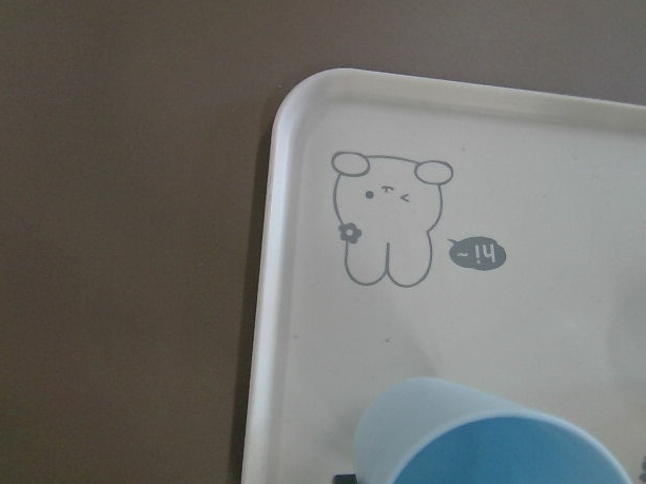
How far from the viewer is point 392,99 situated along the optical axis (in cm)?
24.0

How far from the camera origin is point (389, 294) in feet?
0.756

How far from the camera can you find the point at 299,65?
0.239 metres

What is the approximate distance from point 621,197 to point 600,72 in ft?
0.223

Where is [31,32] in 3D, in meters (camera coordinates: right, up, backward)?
(-0.135, 0.097, -0.226)

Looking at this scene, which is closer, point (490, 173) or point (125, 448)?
point (125, 448)

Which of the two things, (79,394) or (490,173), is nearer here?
(79,394)

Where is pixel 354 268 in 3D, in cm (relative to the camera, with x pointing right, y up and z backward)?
(1.5, -1.2, -23.0)

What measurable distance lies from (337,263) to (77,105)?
139 mm

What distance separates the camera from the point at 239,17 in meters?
0.238

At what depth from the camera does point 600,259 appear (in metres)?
0.244

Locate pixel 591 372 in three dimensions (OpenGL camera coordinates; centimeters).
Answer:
(13.1, -6.4, -23.7)

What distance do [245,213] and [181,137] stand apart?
0.046 m

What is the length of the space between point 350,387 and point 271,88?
0.478ft

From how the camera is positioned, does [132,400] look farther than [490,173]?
No

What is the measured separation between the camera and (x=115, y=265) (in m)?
0.219

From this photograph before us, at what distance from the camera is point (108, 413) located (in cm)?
21.2

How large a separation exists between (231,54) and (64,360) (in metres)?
0.158

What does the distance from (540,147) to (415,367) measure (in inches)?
5.00

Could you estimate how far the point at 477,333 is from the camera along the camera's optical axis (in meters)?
0.233

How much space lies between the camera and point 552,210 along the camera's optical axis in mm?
244
